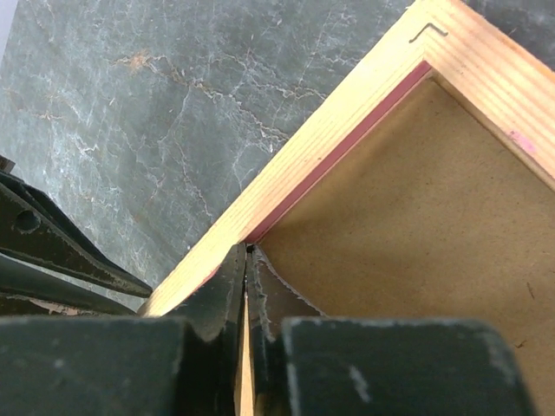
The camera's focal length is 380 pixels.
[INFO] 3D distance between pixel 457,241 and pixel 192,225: 12.8 cm.
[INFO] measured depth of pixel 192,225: 19.6 cm.
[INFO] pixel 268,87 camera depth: 16.7 cm.
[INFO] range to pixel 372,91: 11.9 cm.
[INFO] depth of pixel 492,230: 10.9 cm.
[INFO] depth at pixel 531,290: 10.4 cm.
